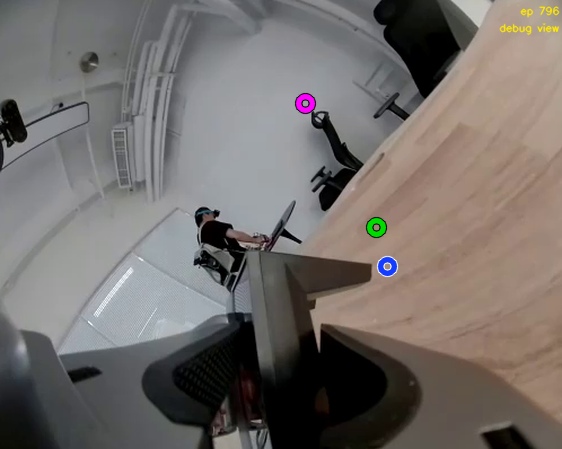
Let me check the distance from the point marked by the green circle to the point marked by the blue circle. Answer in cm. 9 cm
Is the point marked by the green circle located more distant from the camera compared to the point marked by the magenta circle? no
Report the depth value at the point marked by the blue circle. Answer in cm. 19 cm
